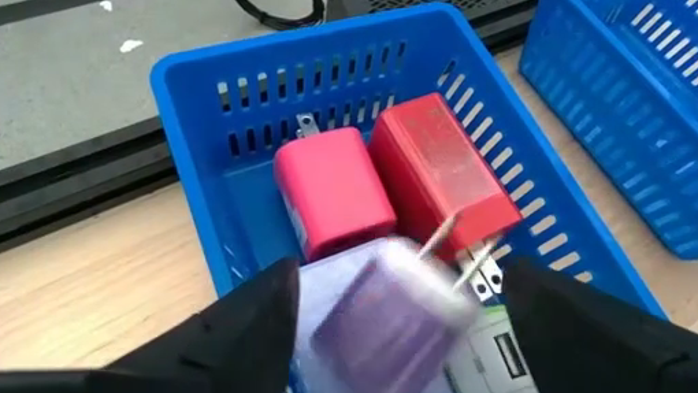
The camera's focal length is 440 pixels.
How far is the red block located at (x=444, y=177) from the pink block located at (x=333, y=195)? That's roughly 0.037 m.
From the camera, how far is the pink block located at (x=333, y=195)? Approximately 0.147 m.
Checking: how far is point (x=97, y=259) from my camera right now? Close to 0.164 m.
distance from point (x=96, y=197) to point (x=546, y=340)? I'd say 0.156 m.
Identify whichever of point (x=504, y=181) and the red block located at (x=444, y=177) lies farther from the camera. Point (x=504, y=181) is farther.
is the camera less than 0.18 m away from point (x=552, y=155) yes
